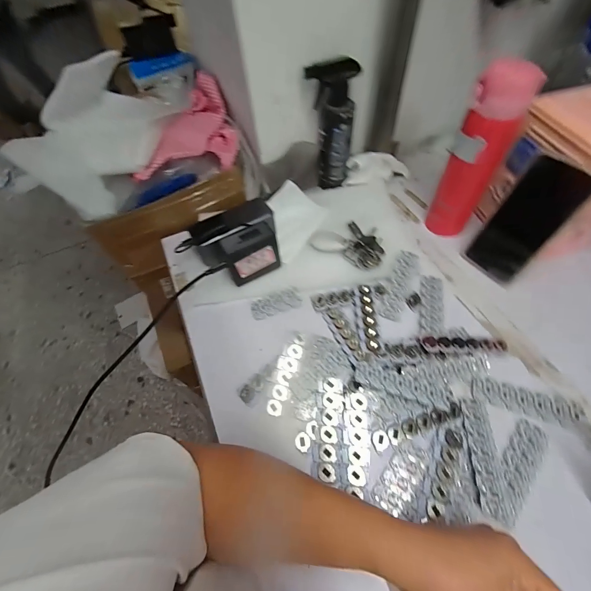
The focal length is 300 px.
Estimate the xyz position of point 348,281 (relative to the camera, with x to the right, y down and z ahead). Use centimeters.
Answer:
(7.9, -2.1, 44.9)

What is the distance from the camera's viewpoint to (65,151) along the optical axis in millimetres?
453

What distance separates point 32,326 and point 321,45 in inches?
65.80

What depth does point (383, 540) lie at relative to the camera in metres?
0.235

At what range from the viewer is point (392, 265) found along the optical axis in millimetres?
450

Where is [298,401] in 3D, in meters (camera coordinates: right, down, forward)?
(0.004, 0.127, 0.359)

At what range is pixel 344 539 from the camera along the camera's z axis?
24.6 cm

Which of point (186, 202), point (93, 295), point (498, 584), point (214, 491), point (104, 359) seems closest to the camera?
point (498, 584)

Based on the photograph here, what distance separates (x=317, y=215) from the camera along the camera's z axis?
0.526 metres

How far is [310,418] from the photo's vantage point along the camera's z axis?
34.6cm

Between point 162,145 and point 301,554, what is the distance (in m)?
0.596

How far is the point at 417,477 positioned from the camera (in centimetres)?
31.1

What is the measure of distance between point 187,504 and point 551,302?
1.632 ft

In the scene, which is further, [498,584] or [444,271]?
[444,271]

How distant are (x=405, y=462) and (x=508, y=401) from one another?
144mm

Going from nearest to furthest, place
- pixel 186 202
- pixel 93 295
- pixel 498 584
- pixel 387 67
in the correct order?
pixel 498 584
pixel 387 67
pixel 186 202
pixel 93 295

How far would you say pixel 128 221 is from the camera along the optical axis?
495 mm

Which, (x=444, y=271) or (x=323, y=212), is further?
(x=323, y=212)

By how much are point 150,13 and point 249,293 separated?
1015mm

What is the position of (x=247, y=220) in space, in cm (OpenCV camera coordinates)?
(-7.5, -11.7, 46.7)

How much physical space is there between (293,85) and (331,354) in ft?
1.318

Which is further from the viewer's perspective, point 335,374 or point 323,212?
point 323,212

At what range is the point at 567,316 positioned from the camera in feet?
1.327
